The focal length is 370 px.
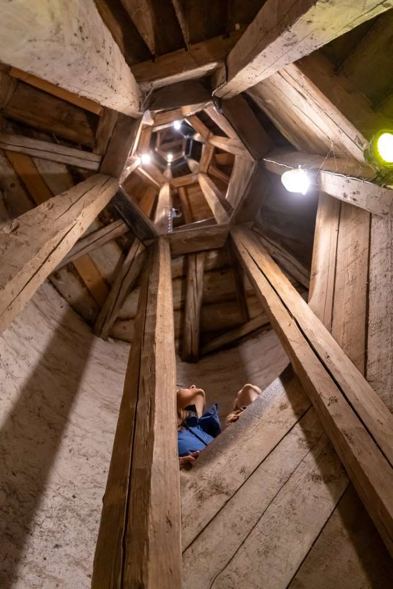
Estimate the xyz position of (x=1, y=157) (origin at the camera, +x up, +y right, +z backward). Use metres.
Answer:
(1.15, -1.64, -3.11)

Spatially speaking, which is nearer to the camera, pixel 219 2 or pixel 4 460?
pixel 4 460

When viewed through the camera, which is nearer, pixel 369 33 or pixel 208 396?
pixel 369 33

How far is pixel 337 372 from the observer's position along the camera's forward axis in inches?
68.9

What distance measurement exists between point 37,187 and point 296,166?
224cm

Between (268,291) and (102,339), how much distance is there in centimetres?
193

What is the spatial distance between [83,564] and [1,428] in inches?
34.4

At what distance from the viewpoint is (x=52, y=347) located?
3.08 m

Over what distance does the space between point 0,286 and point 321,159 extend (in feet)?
7.31

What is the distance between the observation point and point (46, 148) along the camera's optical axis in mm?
3070

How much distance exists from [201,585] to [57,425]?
5.65ft

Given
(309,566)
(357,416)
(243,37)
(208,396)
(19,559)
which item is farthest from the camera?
(208,396)

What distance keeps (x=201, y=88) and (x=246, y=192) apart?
3.68ft

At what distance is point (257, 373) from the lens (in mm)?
3486

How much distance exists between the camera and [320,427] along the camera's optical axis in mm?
1701

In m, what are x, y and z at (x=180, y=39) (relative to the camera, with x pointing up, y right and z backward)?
(1.81, -0.11, -2.62)

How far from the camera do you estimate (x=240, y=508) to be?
141 cm

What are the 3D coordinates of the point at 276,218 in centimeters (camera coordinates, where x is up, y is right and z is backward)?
(89, 94, -436)

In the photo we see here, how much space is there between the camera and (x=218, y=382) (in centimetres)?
371

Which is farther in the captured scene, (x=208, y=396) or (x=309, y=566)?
(x=208, y=396)

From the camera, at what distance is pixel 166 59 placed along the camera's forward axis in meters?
2.65

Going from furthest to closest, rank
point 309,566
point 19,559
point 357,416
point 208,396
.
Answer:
point 208,396
point 19,559
point 357,416
point 309,566

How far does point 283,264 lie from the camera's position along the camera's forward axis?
3.82 m
